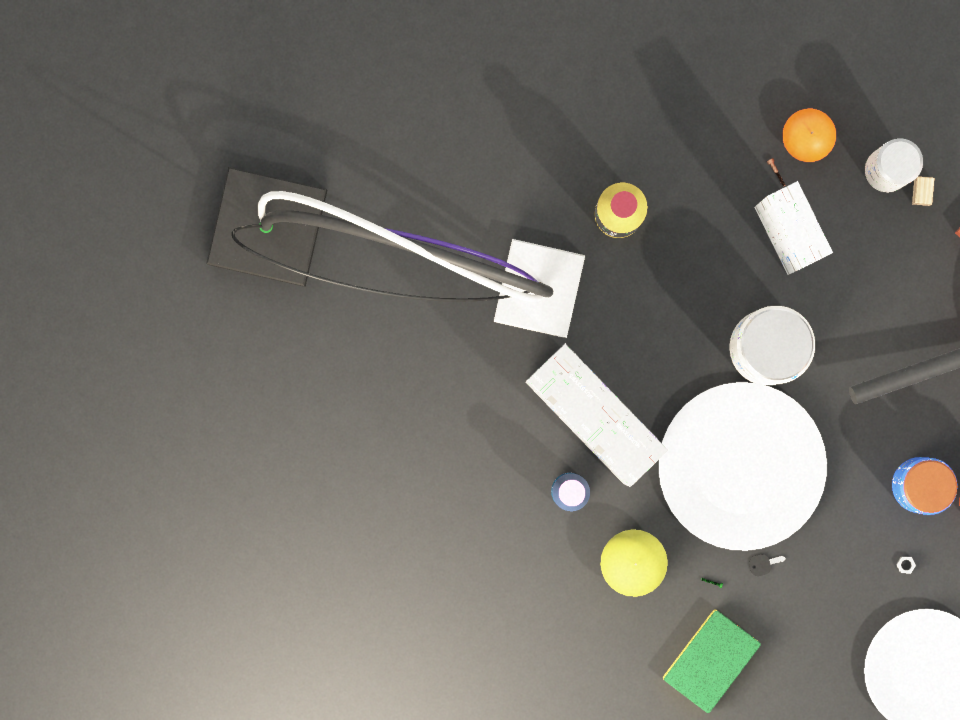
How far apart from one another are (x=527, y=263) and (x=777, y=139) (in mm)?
334

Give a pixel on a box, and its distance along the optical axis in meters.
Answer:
(596, 416), 3.736 meters

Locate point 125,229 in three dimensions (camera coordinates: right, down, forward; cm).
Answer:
(-42.1, -15.5, 395.2)

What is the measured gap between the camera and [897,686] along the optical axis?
3.932 meters

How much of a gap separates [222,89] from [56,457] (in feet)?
1.573

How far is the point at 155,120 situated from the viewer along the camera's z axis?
3954 mm

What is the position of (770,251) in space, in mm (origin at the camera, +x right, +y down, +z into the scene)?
(345, -129, 3948)

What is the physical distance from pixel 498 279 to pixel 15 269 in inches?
23.46

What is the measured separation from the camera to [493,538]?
155.20 inches

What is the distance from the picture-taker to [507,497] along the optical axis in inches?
155.24

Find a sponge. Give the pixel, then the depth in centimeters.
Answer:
[711,661], 391.2 centimeters

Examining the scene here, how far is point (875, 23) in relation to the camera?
155.62 inches

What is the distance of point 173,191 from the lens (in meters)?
3.952

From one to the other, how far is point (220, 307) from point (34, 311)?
0.221 meters

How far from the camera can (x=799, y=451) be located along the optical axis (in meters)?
3.933

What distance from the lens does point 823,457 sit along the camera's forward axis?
3924 millimetres
